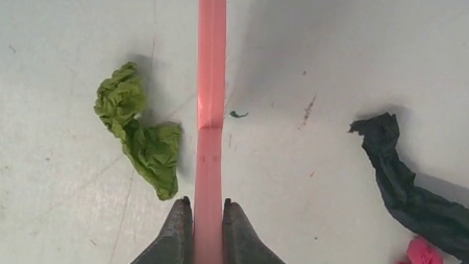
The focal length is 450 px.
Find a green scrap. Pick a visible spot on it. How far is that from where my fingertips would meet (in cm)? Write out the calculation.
Where the fingertips would meet: pixel (210, 210), depth ≈ 14.9 cm
Green scrap: pixel (151, 142), depth ≈ 31.7 cm
Forward = object depth - fingertip depth = 31.7 - 14.9 = 16.8 cm
Right of the fingertips ≈ -4.3 cm
Down from the fingertips ≈ -2.8 cm
Total distance = sqrt(forward^2 + right^2 + down^2) = sqrt(16.8^2 + (-4.3)^2 + (-2.8)^2) = 17.6 cm
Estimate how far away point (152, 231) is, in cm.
34.2
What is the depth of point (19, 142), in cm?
36.5
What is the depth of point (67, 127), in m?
0.347
